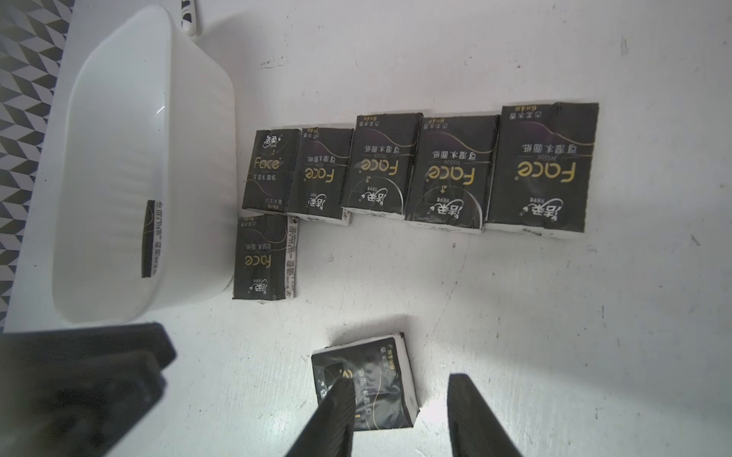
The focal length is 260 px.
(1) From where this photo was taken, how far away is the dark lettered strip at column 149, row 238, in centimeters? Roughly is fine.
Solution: 21 centimeters
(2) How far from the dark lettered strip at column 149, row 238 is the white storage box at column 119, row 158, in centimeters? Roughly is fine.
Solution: 15 centimeters
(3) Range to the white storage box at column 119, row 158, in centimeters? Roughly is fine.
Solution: 28 centimeters
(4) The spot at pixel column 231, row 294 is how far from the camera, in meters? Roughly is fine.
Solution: 0.23 meters
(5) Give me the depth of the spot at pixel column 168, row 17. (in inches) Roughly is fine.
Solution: 8 inches
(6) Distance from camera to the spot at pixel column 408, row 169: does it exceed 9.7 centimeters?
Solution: yes
